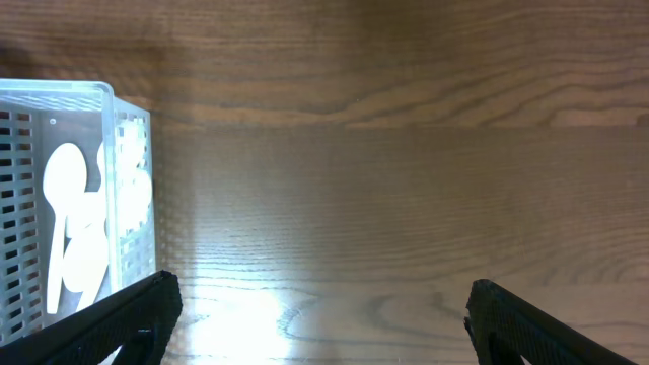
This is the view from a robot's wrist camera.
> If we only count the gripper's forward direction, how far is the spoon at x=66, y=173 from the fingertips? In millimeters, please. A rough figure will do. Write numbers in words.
two hundred fourteen millimetres
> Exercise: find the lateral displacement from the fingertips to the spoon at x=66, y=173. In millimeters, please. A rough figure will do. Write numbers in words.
left two hundred forty-seven millimetres
